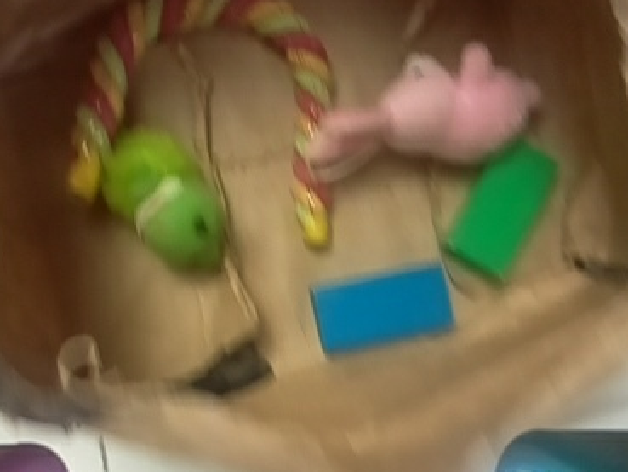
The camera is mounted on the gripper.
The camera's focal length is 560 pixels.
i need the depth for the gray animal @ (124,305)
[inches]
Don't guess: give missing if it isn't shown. missing
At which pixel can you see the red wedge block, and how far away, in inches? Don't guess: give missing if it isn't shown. missing
Give me the range from the camera to the spot at pixel (227,241). [inches] approximately 10.8 in
Where in the image can you see a pink plush? Don't guess: give missing if it isn't shown. (446,111)
Where in the image do you see the green animal, and how far from the camera (in inches)? Don't guess: give missing if it isn't shown. (162,198), 9.6 in
